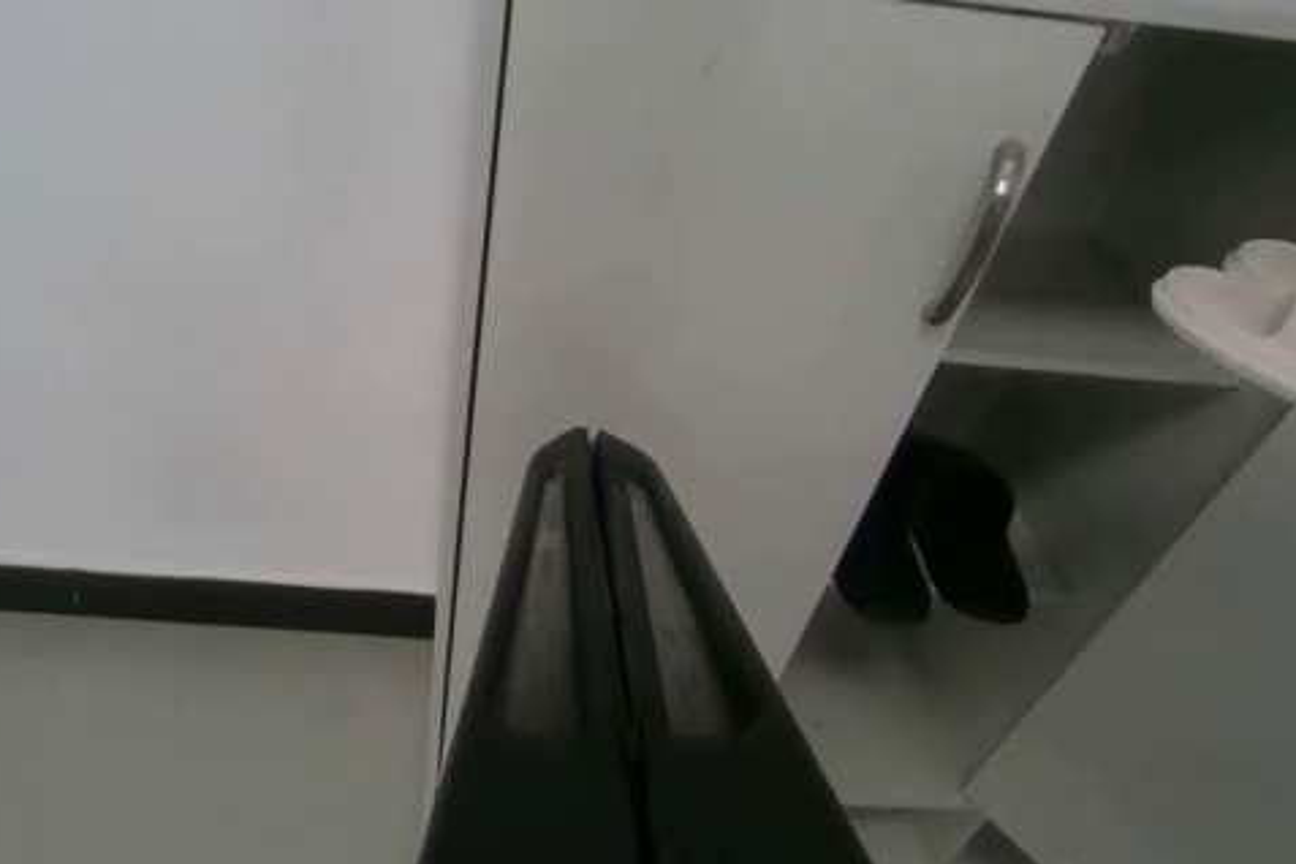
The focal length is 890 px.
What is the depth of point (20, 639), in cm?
94.6
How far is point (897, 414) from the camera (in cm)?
48.1
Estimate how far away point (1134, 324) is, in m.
0.586
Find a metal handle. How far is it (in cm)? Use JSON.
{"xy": [1001, 194], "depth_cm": 38.9}
